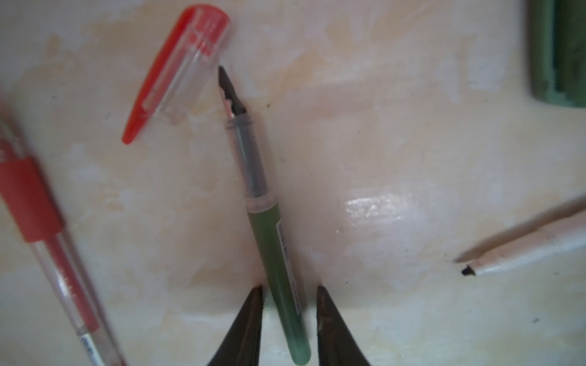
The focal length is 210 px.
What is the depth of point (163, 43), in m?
0.067
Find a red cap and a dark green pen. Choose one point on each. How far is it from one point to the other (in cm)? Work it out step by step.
Red cap: pixel (177, 69), depth: about 6.9 cm
Dark green pen: pixel (270, 228), depth: about 7.6 cm
Gap across the image: about 6.0 cm
Depth gap = 7.6 - 6.9 = 0.7 cm
Total distance = sqrt(gap across the image^2 + depth gap^2) = sqrt(6.0^2 + 0.7^2) = 6.0 cm
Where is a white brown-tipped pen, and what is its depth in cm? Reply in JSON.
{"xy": [523, 250], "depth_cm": 8.1}
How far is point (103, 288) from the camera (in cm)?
9.8
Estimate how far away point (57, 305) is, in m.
0.102
